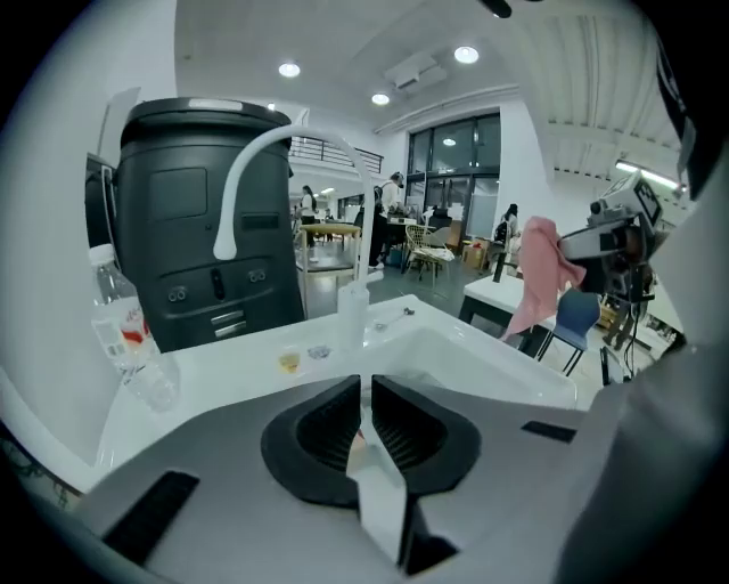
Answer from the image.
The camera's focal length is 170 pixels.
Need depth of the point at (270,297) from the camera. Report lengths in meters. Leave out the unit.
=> 0.526
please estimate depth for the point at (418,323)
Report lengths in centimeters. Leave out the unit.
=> 42.0
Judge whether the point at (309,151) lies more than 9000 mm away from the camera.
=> nope
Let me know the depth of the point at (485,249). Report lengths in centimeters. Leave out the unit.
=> 368.8
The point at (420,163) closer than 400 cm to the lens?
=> nope
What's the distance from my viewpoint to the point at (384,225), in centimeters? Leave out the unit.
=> 257.1
